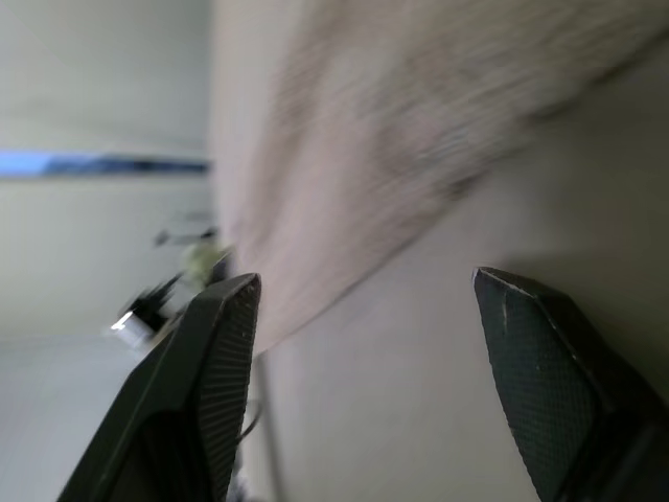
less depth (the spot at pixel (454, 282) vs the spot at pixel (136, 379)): spot at pixel (136, 379)
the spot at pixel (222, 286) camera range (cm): 8.5
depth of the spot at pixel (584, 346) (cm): 6.5
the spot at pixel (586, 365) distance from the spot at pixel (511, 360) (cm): 2.1
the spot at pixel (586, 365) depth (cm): 6.1
